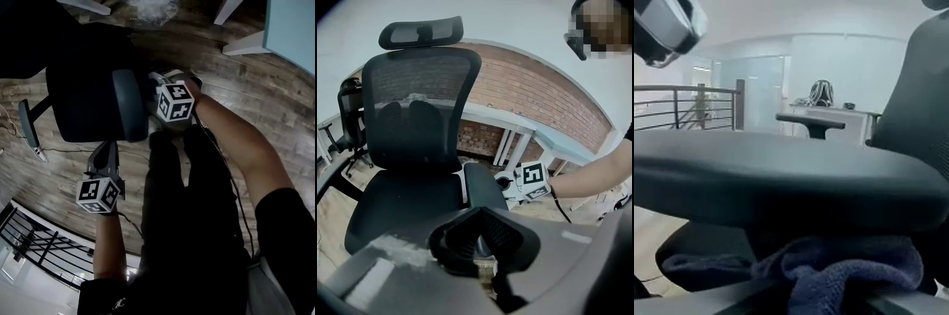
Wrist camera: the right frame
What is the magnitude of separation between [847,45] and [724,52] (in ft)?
9.288

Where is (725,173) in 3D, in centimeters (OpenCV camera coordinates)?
(-2.6, 0.5, 6.8)

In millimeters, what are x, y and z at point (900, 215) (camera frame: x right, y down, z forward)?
(45, 23, 63)

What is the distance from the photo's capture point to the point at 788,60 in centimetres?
374.7

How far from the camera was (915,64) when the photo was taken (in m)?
0.409

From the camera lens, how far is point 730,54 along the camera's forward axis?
4.027 meters

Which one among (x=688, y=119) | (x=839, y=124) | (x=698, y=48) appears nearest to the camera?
(x=839, y=124)

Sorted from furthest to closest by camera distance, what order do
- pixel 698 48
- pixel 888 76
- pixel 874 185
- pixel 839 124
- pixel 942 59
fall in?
pixel 698 48, pixel 888 76, pixel 839 124, pixel 942 59, pixel 874 185

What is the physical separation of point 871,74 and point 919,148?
10.096 feet

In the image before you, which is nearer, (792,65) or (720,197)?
(720,197)

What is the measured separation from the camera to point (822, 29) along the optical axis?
300.1 cm

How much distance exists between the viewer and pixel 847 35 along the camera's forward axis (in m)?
2.840

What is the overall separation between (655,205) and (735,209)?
0.042m

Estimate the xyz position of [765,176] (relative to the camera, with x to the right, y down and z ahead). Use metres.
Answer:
(-0.010, 0.007, 0.067)

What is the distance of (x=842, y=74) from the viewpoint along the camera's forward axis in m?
3.012

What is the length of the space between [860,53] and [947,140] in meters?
3.294

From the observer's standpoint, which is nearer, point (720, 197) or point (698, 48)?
point (720, 197)

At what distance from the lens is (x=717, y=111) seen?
394.1cm

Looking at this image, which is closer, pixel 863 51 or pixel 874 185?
pixel 874 185

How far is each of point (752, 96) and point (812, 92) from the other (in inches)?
84.93

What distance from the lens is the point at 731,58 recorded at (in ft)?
13.440

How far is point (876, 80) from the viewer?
276.8 centimetres

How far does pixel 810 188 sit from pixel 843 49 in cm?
356.1
